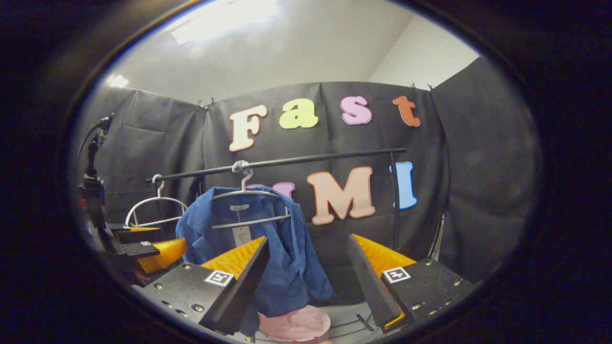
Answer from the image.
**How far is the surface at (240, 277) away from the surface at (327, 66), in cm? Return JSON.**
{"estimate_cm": 164.3}

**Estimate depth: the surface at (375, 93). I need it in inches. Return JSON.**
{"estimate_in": 33.1}

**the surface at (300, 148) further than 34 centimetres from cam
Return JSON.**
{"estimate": true}

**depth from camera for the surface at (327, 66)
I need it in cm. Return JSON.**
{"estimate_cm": 108.5}

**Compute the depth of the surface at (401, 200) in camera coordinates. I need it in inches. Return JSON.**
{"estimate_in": 28.9}

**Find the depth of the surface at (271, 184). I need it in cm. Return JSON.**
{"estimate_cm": 81.6}

